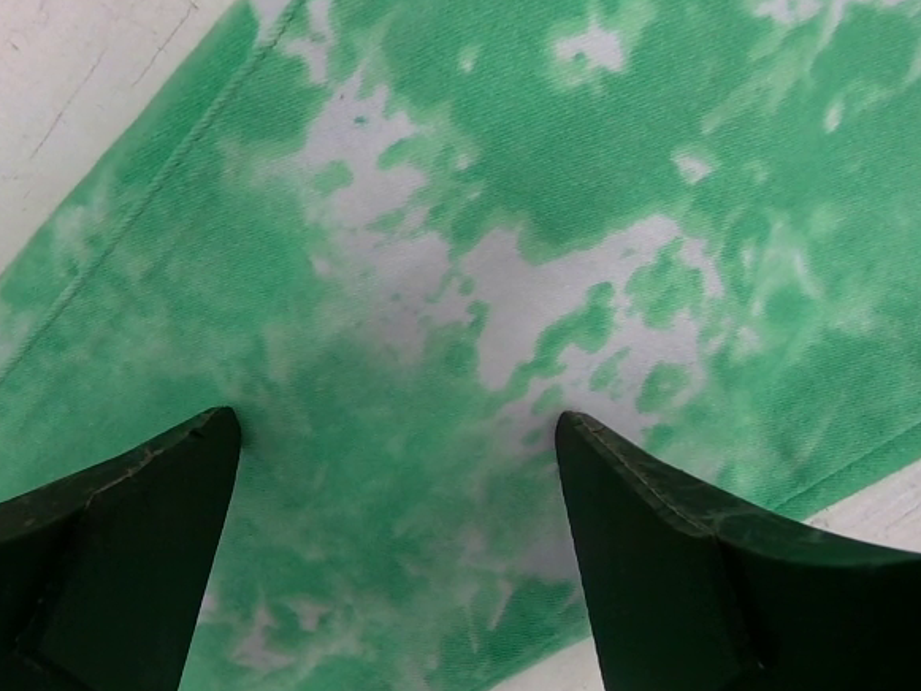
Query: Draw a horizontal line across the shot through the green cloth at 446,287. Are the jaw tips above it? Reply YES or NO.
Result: NO.
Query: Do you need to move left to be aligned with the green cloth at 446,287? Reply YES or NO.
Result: NO
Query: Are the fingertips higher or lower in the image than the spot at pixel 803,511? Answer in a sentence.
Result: In the image, the fingertips appear higher than the spot at pixel 803,511.
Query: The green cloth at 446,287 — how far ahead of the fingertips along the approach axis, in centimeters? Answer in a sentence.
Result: In the pointing direction, the distance still to close between the jaws and the green cloth at 446,287 is 1.7cm.
